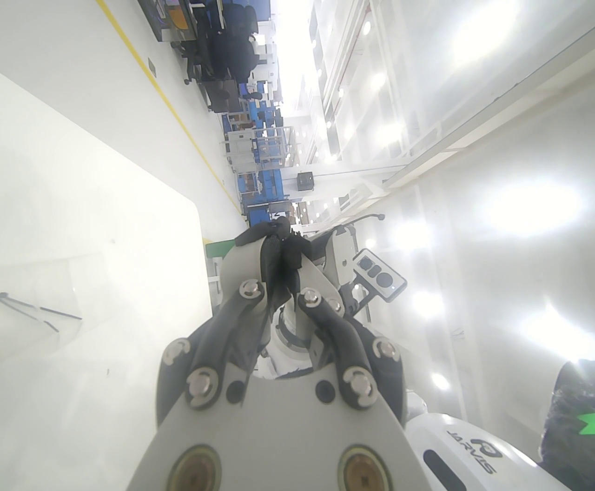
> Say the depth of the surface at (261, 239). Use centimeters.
about 12.9 cm
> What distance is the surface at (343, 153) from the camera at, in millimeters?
about 5945 mm
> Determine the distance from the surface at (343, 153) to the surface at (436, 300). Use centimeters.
about 435.7 cm
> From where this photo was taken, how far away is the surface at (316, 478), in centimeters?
about 5.1 cm
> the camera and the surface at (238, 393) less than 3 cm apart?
no
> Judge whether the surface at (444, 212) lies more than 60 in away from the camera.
yes
